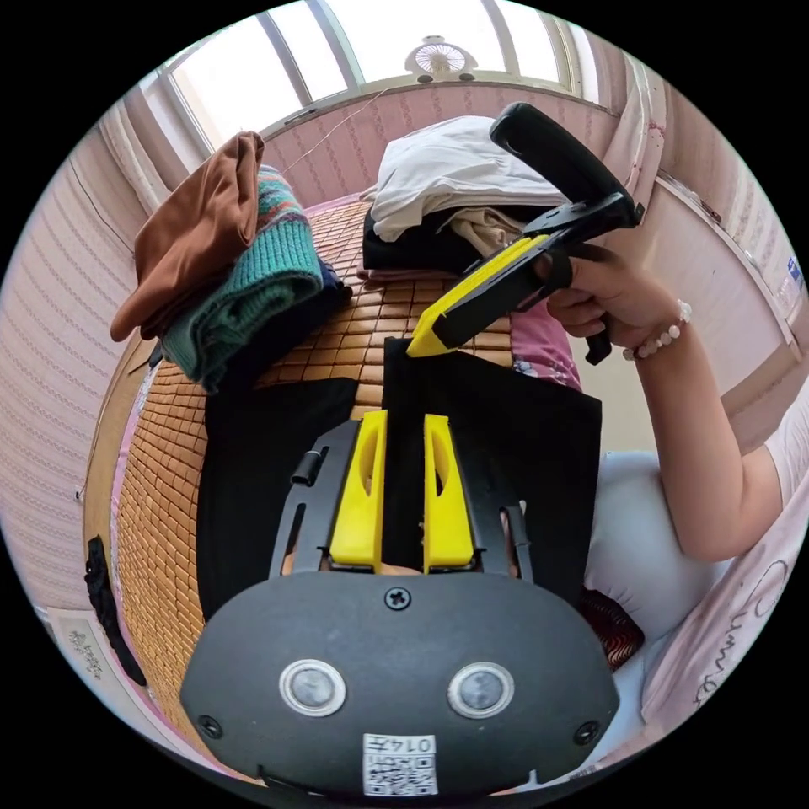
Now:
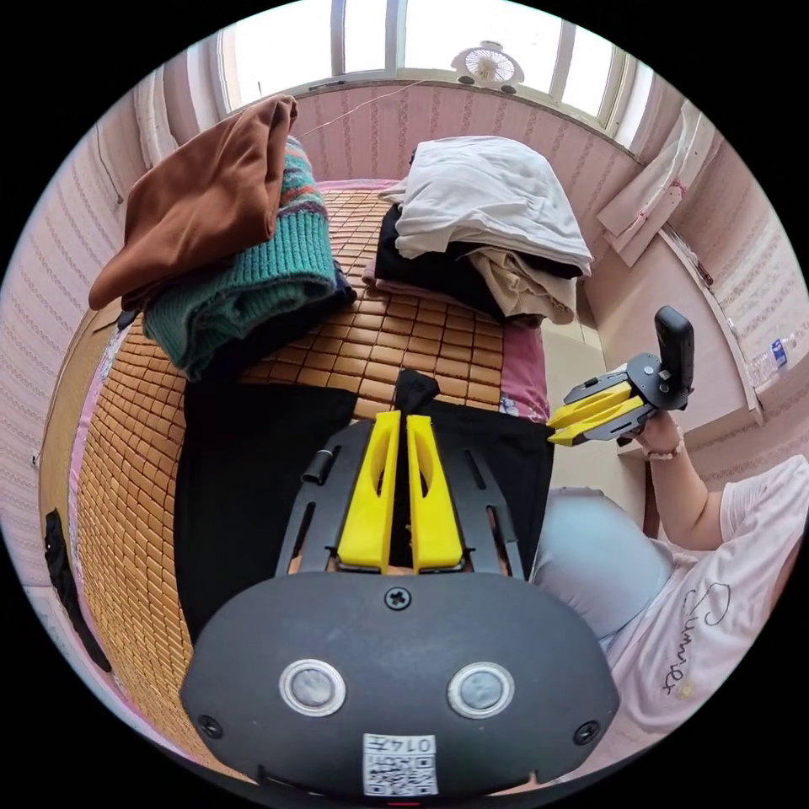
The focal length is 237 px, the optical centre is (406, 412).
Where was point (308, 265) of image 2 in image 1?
[290, 263]
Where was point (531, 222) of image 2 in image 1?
[504, 177]
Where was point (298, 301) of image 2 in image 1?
[287, 298]
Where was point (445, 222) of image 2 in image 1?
[413, 196]
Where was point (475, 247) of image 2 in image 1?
[451, 213]
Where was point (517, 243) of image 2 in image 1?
[491, 197]
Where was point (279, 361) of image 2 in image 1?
[286, 365]
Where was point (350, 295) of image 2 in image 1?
[343, 290]
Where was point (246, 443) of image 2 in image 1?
[258, 443]
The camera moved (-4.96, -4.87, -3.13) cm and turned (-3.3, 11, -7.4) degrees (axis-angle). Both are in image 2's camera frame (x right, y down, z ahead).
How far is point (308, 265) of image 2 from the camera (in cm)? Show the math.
In image 1: (290, 263)
Lens distortion: too large to triangulate
Estimated depth ≈ 23.6 cm
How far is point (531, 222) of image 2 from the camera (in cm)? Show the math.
In image 1: (504, 177)
Lens distortion: too large to triangulate
Estimated depth ≈ 26.9 cm
